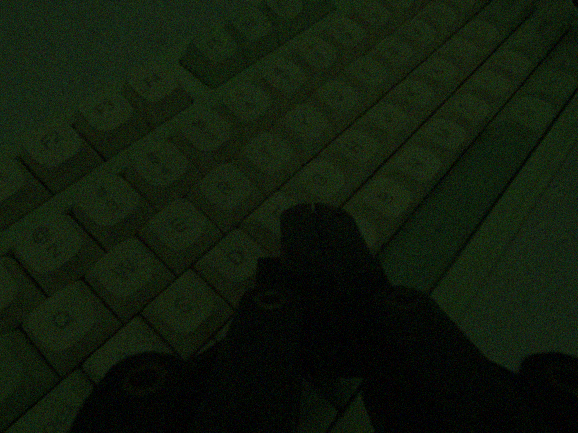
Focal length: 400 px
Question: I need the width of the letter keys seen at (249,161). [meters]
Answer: 0.017m.

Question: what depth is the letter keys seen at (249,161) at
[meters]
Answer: 0.127m.

